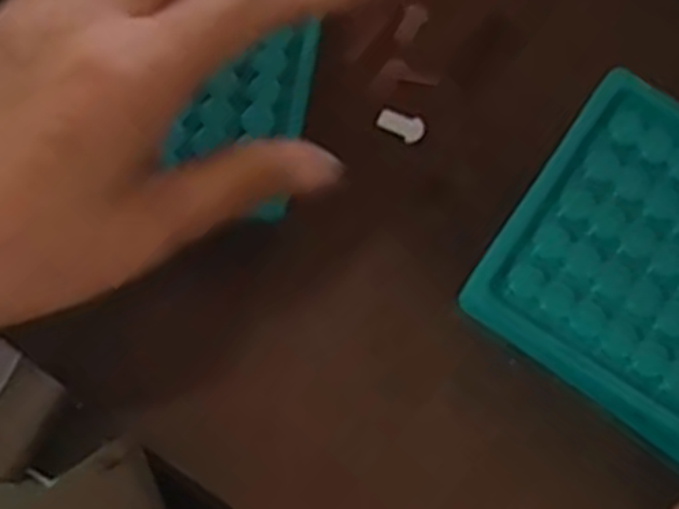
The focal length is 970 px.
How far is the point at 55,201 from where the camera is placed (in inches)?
10.09

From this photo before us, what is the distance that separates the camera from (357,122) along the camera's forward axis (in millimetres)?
370

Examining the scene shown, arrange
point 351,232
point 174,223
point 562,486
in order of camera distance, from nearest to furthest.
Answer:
point 174,223, point 562,486, point 351,232

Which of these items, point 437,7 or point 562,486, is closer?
point 562,486

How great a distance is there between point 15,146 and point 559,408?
0.618ft

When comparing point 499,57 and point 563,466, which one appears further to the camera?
point 499,57

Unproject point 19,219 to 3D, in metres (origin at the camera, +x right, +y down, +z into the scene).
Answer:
(-0.082, -0.009, 0.254)

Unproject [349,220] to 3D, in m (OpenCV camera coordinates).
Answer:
(0.004, -0.013, 0.361)

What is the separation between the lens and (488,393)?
1.087 feet

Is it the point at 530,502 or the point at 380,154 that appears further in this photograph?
the point at 380,154

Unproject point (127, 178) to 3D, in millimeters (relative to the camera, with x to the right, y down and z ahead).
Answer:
(-57, -21, 266)

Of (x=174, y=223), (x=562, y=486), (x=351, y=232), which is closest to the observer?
(x=174, y=223)

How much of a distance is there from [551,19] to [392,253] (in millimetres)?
112

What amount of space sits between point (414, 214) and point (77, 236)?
137mm

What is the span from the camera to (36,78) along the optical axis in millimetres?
261

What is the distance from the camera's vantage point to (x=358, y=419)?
0.34 meters

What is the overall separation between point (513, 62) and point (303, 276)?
0.379ft

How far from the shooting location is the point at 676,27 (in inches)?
14.62

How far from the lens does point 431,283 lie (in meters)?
0.35

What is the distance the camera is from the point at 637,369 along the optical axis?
1.006 ft

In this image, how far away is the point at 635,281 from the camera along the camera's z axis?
313 mm

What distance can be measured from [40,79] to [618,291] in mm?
186

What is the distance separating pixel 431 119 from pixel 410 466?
130 mm
